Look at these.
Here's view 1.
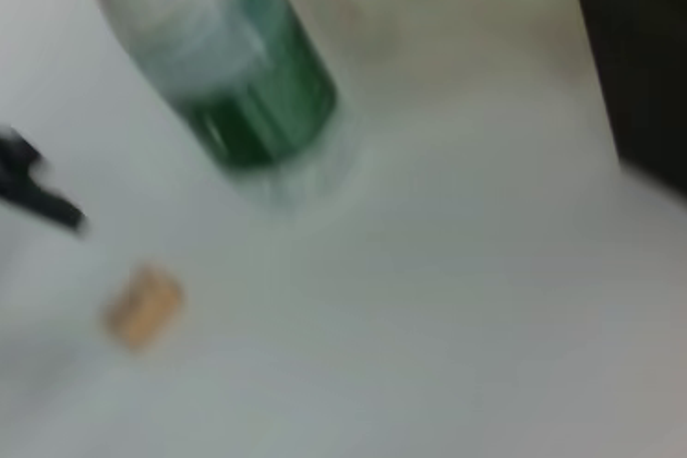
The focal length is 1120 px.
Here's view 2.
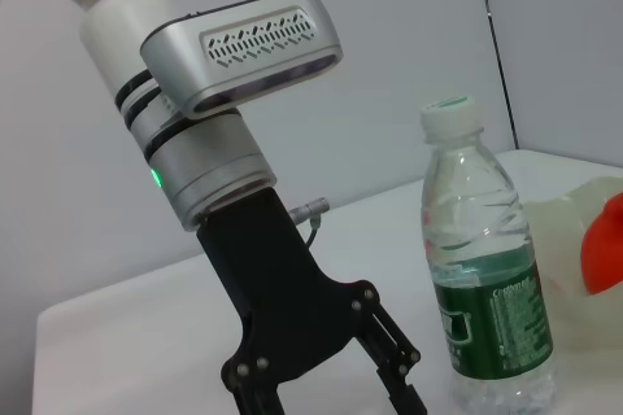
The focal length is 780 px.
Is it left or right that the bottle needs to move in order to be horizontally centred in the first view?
right
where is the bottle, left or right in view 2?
right
